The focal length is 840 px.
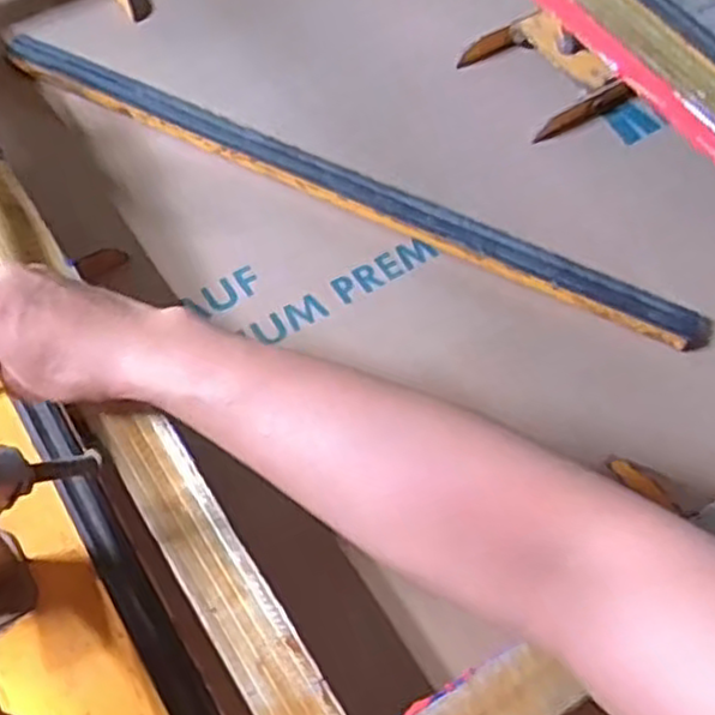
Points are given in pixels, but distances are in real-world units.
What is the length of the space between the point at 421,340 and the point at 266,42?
324mm

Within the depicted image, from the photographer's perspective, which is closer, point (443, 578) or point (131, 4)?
point (443, 578)

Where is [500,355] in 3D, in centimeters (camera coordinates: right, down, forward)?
(10.1, -0.2, 65.0)

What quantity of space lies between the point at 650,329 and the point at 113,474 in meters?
0.402

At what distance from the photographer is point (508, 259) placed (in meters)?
0.658

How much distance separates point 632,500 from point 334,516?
131 mm

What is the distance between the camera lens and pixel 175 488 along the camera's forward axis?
0.479 meters

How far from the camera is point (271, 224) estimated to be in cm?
65.9

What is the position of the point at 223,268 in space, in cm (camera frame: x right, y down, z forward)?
(-10.7, -6.9, 64.0)

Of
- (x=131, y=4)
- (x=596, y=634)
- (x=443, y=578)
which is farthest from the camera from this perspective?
(x=131, y=4)

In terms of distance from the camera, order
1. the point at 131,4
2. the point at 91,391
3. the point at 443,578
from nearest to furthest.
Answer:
the point at 443,578 → the point at 91,391 → the point at 131,4

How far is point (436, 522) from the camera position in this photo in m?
0.381

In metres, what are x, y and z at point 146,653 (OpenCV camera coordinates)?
(-0.115, 0.157, 0.442)

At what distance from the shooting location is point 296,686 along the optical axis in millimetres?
441

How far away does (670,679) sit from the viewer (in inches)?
12.73

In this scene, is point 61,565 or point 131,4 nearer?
point 61,565

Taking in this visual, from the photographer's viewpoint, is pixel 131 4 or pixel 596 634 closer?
pixel 596 634

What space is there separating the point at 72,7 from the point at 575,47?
44.8 cm

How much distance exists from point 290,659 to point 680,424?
1.140 feet

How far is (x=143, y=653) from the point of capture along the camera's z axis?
44.2cm

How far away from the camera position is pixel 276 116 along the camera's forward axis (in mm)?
724

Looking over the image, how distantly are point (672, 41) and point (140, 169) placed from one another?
42.9 centimetres

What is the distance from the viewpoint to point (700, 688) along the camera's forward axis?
1.032 ft
